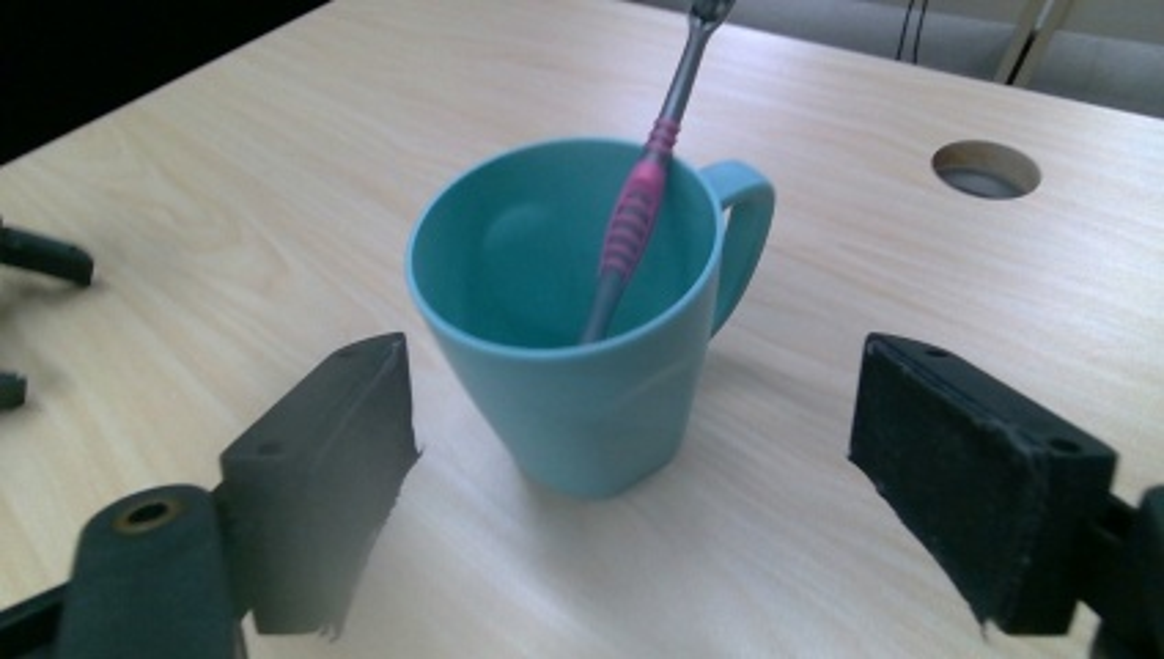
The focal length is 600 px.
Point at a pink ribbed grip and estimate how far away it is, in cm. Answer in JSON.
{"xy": [641, 199], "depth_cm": 17.3}
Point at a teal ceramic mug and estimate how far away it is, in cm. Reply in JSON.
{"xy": [583, 405], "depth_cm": 15.4}
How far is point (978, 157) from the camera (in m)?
0.327
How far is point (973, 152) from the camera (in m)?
0.326
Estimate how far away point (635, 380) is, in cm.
15.2
